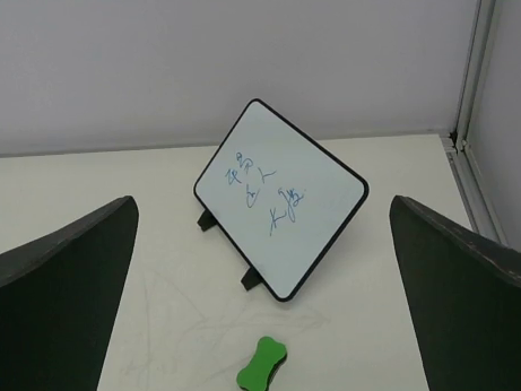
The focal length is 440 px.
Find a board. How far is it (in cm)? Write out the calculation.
Pixel: (280, 196)
Edges: (235, 247), (315, 141)
Span in the image = sqrt((315 - 235)**2 + (247 - 141)**2) = 133 px
True span ~ 20.9 cm
Distance = focal length * true span / span in the image = 440 * 20.9 / 133 = 69.1 cm
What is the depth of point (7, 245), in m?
0.798
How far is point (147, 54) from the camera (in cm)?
84.0
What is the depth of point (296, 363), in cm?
57.6
